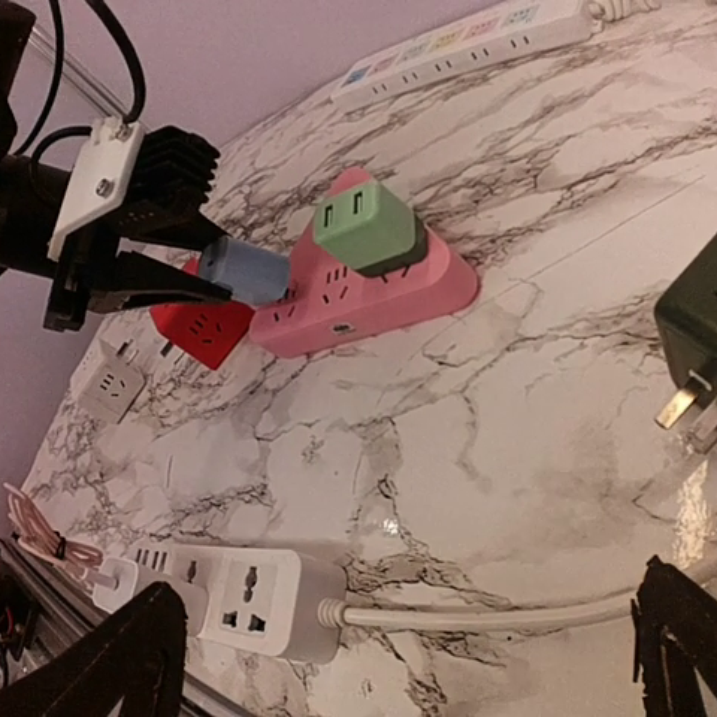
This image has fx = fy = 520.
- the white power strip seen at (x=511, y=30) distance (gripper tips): 44.8 cm
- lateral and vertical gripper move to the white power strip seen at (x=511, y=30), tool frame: right by 9.8 cm; up by 17.4 cm
